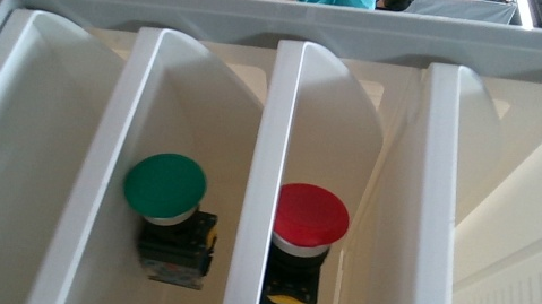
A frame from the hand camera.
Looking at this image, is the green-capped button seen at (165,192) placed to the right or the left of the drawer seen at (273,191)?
left

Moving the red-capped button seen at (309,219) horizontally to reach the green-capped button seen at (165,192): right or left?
left

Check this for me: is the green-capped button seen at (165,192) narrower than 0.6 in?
no

